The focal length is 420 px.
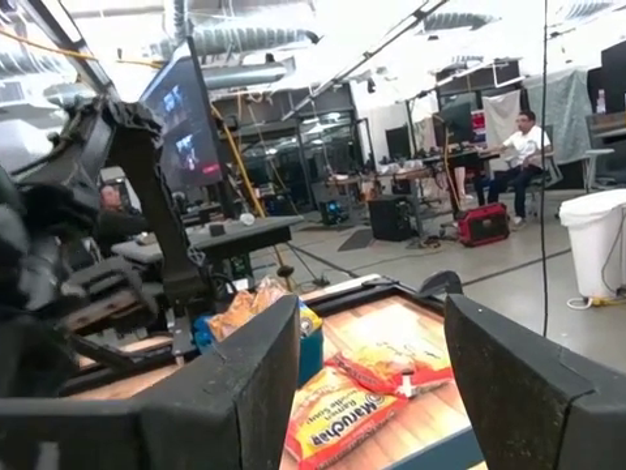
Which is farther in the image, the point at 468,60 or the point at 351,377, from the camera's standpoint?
the point at 468,60

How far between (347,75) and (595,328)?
14.626 ft

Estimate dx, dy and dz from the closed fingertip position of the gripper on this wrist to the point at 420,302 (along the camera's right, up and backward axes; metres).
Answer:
(0.178, -0.102, -0.643)

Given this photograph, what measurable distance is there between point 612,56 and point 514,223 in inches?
88.29

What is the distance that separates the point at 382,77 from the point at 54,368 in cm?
586.6

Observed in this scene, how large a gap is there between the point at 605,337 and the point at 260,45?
4.136 m

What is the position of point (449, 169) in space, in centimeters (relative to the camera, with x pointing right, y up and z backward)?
(146.2, 70.4, -443.0)

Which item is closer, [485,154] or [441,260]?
[441,260]

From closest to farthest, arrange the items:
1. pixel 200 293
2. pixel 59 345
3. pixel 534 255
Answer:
pixel 59 345, pixel 200 293, pixel 534 255

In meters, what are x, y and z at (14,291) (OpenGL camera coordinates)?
(-0.188, -0.036, -0.276)

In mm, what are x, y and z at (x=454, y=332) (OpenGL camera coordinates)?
(33, -23, -96)

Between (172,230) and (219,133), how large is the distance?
0.662 metres

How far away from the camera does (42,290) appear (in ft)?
0.932

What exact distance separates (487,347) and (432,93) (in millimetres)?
5826

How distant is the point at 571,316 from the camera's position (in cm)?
229.4

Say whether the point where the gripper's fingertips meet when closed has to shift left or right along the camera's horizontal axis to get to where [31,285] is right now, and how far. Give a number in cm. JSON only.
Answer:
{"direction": "left", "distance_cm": 20.0}

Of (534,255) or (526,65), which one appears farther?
(526,65)

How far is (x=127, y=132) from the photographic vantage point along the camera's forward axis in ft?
1.932

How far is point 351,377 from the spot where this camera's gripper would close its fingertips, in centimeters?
39.1

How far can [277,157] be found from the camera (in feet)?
18.873

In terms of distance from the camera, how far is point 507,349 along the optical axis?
7.1 cm

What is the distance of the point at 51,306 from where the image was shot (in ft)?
0.904

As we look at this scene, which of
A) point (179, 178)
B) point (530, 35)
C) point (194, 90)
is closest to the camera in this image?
point (194, 90)

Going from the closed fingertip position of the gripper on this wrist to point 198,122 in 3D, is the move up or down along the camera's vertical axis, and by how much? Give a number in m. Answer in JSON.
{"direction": "up", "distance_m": 0.341}

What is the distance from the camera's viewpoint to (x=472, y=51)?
5.321m

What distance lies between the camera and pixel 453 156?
4445 mm

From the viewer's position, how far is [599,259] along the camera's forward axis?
2.348 meters
